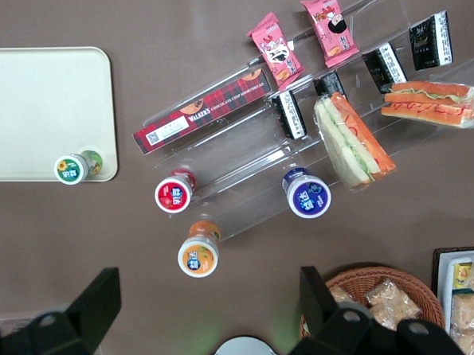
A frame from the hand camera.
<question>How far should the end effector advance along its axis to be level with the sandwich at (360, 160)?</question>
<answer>roughly 234 mm</answer>
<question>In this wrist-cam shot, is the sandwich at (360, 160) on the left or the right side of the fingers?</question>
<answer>right</answer>
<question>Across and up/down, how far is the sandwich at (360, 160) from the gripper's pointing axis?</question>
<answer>right by 169 mm, up by 29 mm</answer>
